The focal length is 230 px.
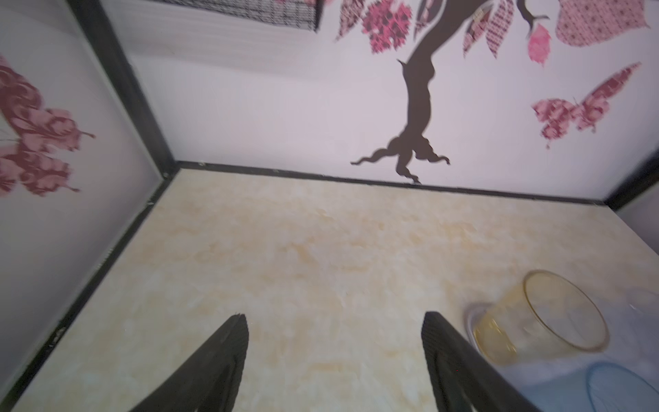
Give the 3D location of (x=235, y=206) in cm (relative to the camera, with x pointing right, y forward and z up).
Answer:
(-21.1, 49.3, -2.0)

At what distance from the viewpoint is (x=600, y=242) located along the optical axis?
0.523 metres

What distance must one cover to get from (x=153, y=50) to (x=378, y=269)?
1.846 ft

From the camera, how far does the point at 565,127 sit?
53.3cm

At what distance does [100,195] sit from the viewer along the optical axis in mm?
427

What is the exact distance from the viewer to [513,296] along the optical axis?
0.282 m

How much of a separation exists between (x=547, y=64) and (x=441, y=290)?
455mm

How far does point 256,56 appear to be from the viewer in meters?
0.433

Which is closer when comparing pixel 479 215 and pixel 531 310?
pixel 531 310

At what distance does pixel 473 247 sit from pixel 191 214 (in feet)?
1.918

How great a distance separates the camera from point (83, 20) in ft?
1.192

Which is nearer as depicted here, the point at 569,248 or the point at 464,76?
the point at 464,76

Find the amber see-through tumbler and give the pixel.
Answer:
(538, 318)

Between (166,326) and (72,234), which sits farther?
(72,234)

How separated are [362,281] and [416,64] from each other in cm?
39.7

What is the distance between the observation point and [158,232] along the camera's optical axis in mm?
433

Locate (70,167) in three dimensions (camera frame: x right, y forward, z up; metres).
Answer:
(-0.429, 0.373, 0.043)

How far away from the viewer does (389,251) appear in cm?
45.4
